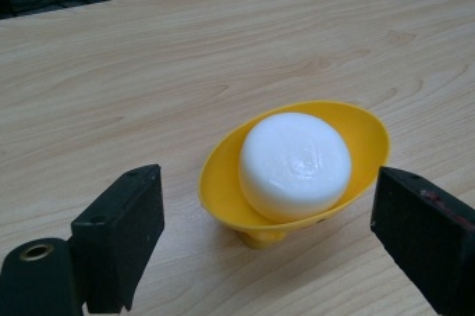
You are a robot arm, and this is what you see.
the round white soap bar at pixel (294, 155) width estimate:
2.4 inches
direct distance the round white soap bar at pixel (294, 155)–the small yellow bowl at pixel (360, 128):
2.6 inches
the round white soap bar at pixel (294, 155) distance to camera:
6.7 inches
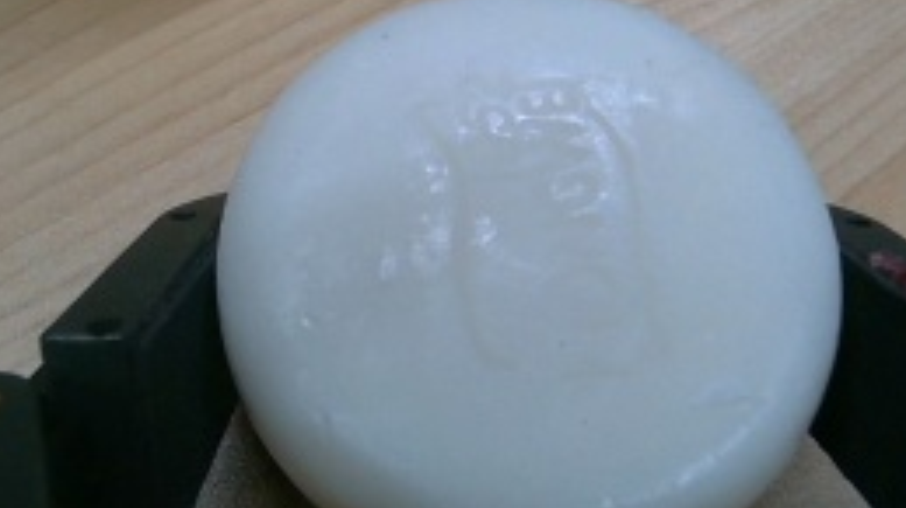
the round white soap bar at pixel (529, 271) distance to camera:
2.8 inches
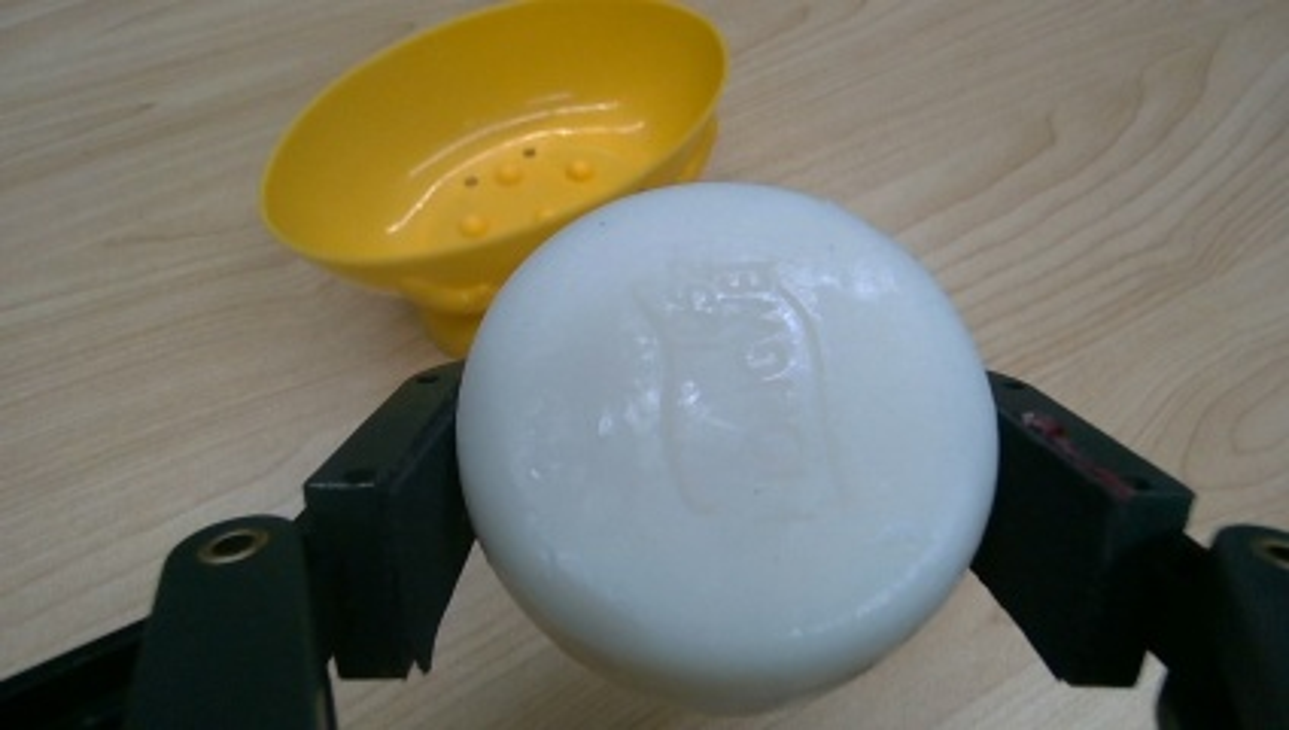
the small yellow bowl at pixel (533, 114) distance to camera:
7.9 inches
